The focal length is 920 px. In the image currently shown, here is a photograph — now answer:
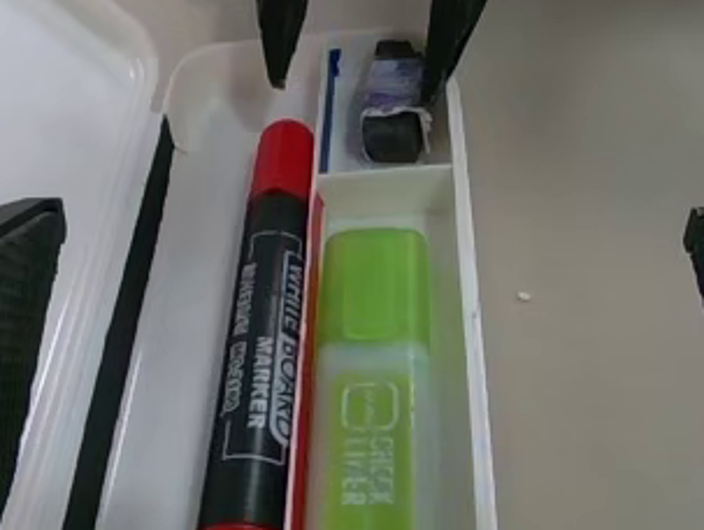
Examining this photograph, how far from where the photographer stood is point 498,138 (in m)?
0.260

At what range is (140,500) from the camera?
213 millimetres

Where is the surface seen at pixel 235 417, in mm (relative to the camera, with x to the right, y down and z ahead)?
(-26, 34, 209)

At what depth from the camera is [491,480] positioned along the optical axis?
0.640ft

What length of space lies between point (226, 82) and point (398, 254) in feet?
0.297

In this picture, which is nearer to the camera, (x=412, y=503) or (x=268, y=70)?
(x=412, y=503)

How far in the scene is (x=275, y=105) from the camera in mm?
278

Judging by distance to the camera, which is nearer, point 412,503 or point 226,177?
point 412,503

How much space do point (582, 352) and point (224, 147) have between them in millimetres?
118

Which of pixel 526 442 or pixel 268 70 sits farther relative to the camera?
pixel 268 70

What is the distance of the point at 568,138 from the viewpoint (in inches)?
10.06

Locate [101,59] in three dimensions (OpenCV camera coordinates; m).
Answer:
(-0.069, -0.057, 0.247)

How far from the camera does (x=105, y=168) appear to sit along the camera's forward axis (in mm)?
234

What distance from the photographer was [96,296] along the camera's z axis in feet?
0.707

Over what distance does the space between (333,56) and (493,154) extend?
0.064 meters

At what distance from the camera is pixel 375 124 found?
253 millimetres

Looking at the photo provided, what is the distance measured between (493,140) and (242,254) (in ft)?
0.259

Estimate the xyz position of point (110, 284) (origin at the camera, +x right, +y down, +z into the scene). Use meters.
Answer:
(-0.058, 0.005, 0.220)

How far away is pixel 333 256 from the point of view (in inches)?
9.23

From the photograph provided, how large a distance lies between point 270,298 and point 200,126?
0.074 meters

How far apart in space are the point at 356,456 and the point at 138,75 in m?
0.124
